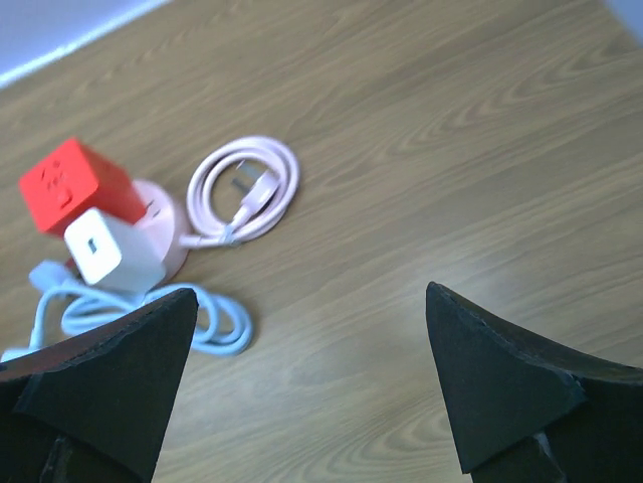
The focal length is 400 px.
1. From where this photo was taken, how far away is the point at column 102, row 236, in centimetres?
Looks like 28.7 cm.
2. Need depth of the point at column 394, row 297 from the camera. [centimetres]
Its depth is about 31.9 cm.
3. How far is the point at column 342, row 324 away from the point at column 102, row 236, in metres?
I get 0.192 m.
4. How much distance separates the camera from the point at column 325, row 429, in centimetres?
30.2 cm or so.
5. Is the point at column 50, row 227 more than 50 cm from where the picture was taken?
no
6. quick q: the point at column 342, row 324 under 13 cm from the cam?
no
